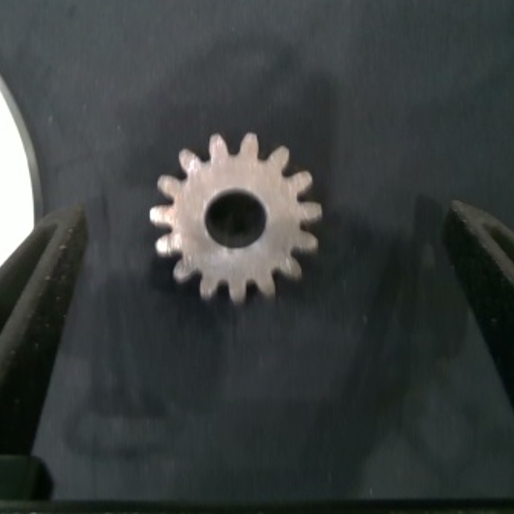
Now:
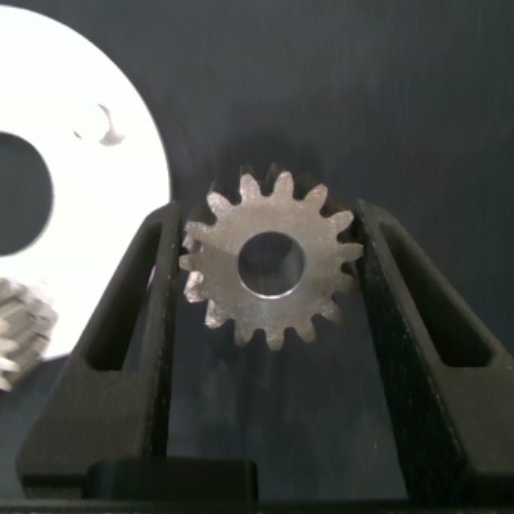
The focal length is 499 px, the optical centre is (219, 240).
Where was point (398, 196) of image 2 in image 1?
[345, 168]
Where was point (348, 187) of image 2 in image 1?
hidden
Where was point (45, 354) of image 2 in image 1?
out of view
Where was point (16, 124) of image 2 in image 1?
out of view
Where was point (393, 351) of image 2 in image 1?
on the gripper
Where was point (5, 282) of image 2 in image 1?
out of view
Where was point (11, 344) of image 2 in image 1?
out of view
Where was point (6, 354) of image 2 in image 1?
out of view
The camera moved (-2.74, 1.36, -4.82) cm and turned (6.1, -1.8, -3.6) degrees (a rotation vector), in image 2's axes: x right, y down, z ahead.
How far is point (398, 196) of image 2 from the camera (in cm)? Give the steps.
Same point in image 1: (345, 168)
Lens distortion: small
Corrected for the turn = (345, 168) rotated by (-6.1, 1.8, 3.6) degrees = (363, 230)
Parallax in x = 363 - 398 = -35 px
Pixels from centre = 363 - 219 = 144 px
Depth = (focal length × move right - pixels from centre × move ahead) / parallax = (499 × (-2.74) - 144 × (-4.82)) / (-35) = (-1367.26 - (-694.08)) / (-35) = -673.18 / (-35) = 19.2 cm
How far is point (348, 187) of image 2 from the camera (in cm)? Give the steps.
Same point in image 1: hidden, so can't triangulate
Depth ≈ 19.0 cm
